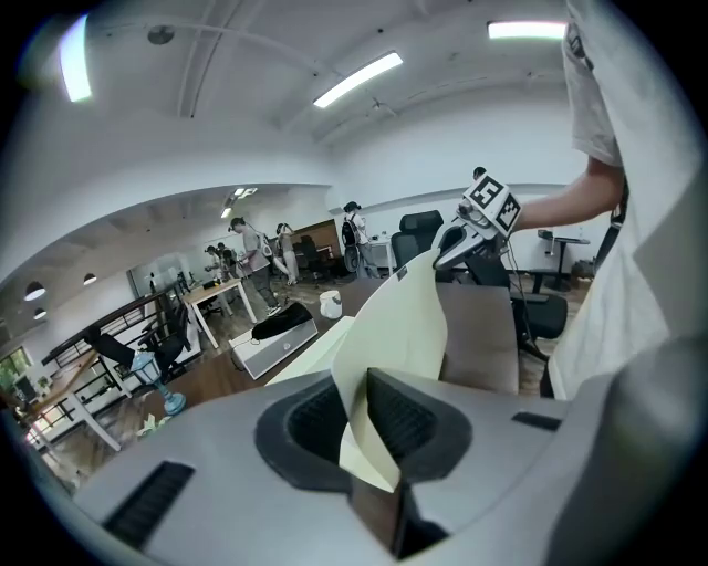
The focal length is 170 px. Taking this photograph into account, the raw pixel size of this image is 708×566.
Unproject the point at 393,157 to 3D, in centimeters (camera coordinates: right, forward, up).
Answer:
(66.4, 247.1, 225.2)

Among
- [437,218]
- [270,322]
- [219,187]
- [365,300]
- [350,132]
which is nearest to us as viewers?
[270,322]

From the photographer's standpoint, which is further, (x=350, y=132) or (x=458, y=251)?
(x=350, y=132)

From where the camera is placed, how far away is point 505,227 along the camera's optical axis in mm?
217

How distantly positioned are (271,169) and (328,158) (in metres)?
1.491

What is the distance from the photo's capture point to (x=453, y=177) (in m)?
2.116

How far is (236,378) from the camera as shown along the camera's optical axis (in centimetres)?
38.0

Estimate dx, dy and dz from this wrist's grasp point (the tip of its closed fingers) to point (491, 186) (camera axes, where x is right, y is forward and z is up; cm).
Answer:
(22.5, 10.2, 22.3)

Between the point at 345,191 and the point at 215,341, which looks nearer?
the point at 215,341

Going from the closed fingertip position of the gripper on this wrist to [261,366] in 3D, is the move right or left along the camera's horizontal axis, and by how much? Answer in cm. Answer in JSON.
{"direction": "left", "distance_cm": 26.0}

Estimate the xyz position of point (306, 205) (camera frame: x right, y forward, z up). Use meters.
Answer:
(-1.269, 4.009, 2.096)

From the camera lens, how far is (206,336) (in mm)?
2129

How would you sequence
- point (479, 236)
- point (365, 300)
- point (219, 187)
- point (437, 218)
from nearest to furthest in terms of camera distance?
1. point (479, 236)
2. point (365, 300)
3. point (437, 218)
4. point (219, 187)

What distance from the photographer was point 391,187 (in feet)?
8.953

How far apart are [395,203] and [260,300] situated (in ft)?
11.275

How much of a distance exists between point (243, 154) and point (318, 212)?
7.146 feet

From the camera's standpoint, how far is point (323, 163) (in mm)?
3096

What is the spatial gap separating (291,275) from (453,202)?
377.5 centimetres

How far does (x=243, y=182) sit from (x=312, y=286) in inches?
92.81

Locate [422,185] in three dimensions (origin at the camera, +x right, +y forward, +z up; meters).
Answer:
(1.112, 2.431, 1.676)

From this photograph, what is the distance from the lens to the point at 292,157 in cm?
254.7

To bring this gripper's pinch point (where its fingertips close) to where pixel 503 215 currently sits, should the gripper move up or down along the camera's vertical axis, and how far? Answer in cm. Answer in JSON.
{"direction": "up", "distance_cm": 16.9}

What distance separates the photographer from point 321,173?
10.101ft

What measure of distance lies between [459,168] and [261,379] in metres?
3.215

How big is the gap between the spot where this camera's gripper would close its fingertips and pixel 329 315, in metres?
0.513

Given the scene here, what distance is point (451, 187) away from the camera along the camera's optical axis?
219.0 centimetres
